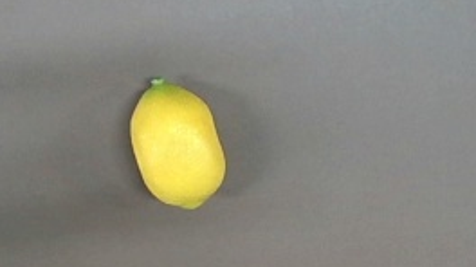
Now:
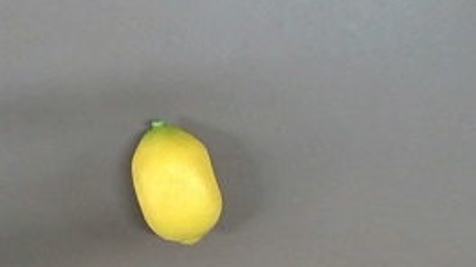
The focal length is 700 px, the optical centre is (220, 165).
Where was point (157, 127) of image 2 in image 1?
[158, 85]
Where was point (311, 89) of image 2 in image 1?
[320, 45]
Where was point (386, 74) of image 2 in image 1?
[400, 30]
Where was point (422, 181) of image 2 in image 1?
[436, 143]
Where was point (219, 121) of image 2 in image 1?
[222, 79]
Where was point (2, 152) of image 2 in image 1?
out of view
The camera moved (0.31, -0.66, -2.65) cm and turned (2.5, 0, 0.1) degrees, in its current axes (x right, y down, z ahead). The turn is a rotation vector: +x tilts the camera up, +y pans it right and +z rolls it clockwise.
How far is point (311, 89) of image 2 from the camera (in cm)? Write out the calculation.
Same point in image 1: (320, 45)
Lens distortion: small
Corrected for the turn = (320, 45) rotated by (-2.5, 0, -0.1) degrees = (319, 76)
Shift in y = 76 - 89 = -13 px
Pixels from centre = 76 - 165 = -89 px
Depth = (focal length × move down - pixels from centre × move ahead) / shift = (700 × (-0.66) - (-89) × (-2.65)) / (-13) = (-462 - 235.85) / (-13) = -697.85 / (-13) = 53.7 cm
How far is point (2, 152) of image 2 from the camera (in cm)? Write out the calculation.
Same point in image 1: out of view, so can't triangulate
Estimated depth ≈ 54.0 cm
